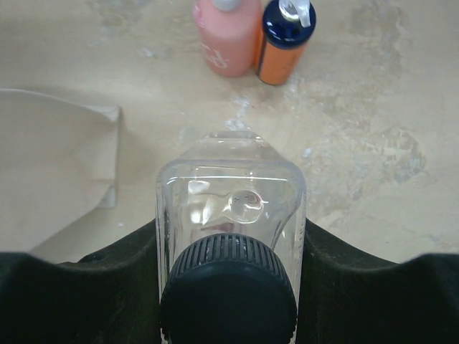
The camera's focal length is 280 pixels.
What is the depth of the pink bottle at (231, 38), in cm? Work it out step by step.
Physical size ~ 6.3 cm
Edge pixels: (201, 38), (257, 38)
Size in the image = 257 - 201 = 56 px
Distance = focal length * physical size / size in the image = 280 * 6.3 / 56 = 31.5 cm
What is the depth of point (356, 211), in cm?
41.8
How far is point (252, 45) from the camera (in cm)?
33.3
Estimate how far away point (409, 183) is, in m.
0.42
